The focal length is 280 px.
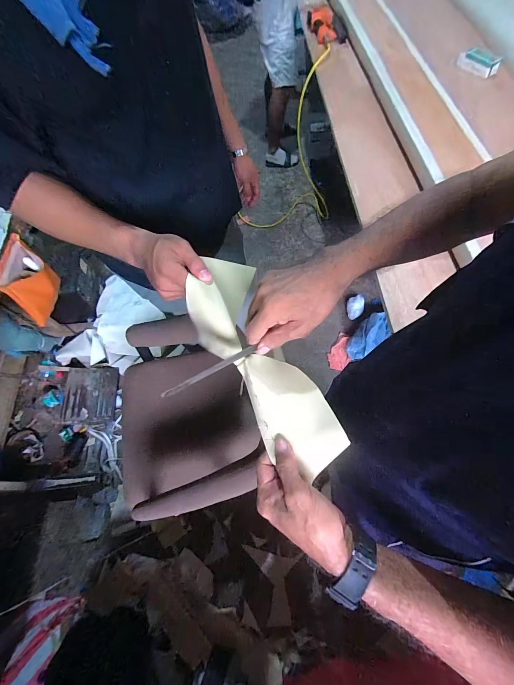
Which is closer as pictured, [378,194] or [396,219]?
[396,219]

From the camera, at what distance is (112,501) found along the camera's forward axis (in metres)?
1.220

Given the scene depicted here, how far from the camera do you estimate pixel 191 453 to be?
0.826 metres

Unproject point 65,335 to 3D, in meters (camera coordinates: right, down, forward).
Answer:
(-1.037, -0.031, 1.542)

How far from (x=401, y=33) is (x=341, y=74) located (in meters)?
0.313

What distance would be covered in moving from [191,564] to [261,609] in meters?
0.326

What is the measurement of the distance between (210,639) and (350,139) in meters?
1.895

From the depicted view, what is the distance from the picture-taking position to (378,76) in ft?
3.708

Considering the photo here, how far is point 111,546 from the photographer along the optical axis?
111.5 centimetres

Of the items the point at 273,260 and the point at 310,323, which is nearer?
the point at 310,323

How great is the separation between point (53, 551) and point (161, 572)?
427mm

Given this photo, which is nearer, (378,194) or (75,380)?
(378,194)

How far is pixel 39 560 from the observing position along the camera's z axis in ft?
3.419

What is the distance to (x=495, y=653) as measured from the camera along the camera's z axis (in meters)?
0.218

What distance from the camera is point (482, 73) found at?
120.2cm

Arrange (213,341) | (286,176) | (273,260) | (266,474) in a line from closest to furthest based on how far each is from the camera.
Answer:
(266,474), (213,341), (273,260), (286,176)

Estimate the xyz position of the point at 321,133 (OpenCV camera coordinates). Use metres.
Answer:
(0.457, -1.478, 2.060)

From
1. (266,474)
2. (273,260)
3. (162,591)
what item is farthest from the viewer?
(273,260)

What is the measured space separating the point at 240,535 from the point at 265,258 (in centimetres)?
148.6

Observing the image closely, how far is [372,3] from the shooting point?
1311 millimetres

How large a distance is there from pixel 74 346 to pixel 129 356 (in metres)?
0.260

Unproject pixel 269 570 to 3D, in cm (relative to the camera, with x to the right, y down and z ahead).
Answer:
(5.1, 95.0, 111.2)

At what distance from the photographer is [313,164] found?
7.291ft
